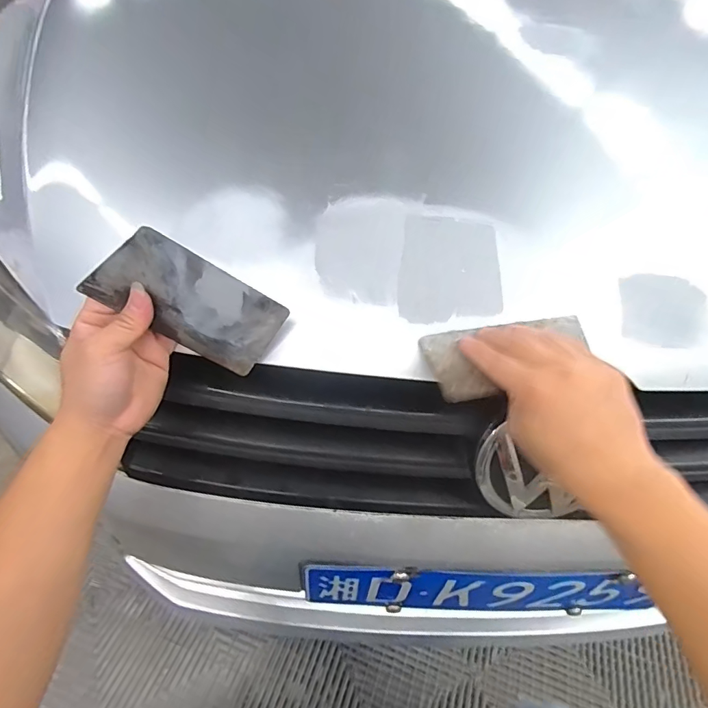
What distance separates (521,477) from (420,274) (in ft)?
0.670

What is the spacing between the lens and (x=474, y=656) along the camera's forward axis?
825mm

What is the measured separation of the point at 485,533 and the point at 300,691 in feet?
1.894

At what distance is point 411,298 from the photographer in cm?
36.3

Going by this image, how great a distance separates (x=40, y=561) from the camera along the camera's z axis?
0.270 metres

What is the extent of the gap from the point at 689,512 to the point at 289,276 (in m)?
0.304

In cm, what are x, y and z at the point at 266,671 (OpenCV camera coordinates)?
(-15.6, 56.7, 78.6)

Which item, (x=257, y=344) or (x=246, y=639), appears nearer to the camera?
(x=257, y=344)

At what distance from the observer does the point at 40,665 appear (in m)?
0.265

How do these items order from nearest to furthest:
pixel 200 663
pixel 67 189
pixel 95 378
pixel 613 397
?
pixel 613 397
pixel 95 378
pixel 67 189
pixel 200 663

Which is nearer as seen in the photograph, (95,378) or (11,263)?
(95,378)

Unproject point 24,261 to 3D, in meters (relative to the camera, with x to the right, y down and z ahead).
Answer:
(-0.298, -0.083, 0.398)

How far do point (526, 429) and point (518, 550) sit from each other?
0.229m

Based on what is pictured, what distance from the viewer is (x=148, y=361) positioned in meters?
0.348

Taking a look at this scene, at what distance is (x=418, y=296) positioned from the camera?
363 mm

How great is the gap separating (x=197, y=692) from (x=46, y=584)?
2.197 ft

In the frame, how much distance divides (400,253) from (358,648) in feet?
2.557

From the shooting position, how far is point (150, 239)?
0.973 ft

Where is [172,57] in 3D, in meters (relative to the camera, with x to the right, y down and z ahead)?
(-0.210, -0.343, 0.510)

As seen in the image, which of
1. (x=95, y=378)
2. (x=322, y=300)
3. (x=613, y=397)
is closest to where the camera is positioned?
(x=613, y=397)

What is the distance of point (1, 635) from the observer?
252 millimetres

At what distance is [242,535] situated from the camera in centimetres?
66.8
